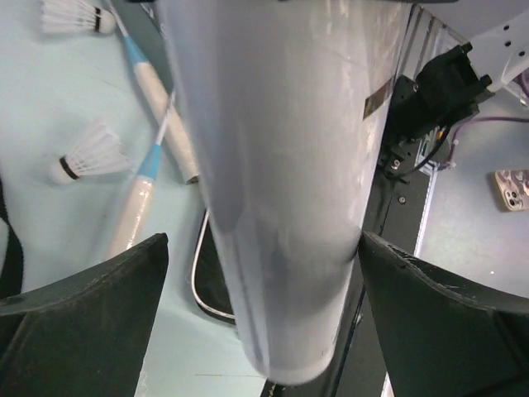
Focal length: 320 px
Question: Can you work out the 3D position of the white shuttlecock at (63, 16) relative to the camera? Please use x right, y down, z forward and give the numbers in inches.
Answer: (-9.1, -8.2, 14.2)

